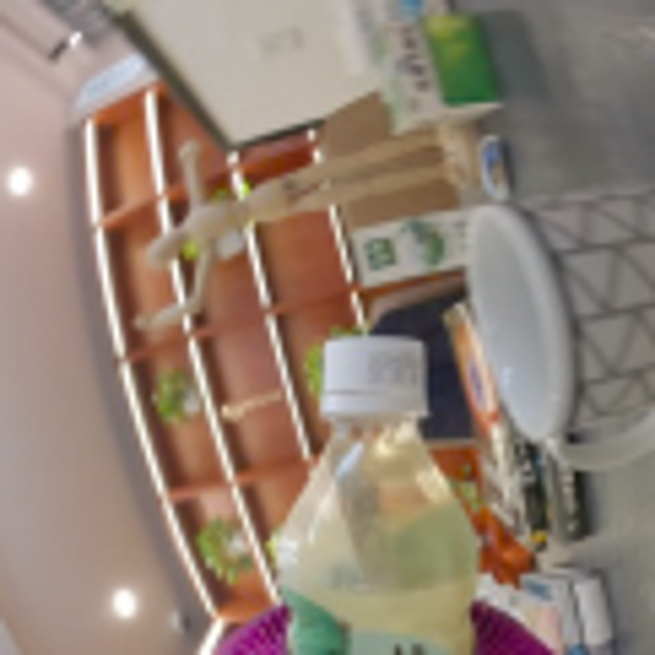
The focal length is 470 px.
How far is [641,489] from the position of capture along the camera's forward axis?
0.230 meters

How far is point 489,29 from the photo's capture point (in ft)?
0.931

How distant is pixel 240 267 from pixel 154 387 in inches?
32.98

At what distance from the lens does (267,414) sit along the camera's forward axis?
254.8 cm

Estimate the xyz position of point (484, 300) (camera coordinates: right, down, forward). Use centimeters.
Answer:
(5.8, -1.1, 17.0)

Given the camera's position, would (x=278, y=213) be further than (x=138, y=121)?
No

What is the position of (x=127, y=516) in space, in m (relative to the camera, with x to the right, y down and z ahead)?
(-1.140, 0.992, 2.305)

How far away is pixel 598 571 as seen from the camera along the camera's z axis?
1.025 feet

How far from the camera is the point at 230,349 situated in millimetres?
2562

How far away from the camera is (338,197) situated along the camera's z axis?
43.8cm

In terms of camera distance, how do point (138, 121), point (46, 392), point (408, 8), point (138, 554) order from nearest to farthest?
point (408, 8), point (46, 392), point (138, 554), point (138, 121)

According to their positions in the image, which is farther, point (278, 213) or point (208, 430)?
point (208, 430)

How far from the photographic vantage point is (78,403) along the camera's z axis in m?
2.239

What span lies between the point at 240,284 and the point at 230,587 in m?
1.816

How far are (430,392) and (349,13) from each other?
808 millimetres

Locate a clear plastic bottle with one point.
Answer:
[376,565]

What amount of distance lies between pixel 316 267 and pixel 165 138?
128.0 cm

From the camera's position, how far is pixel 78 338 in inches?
93.53
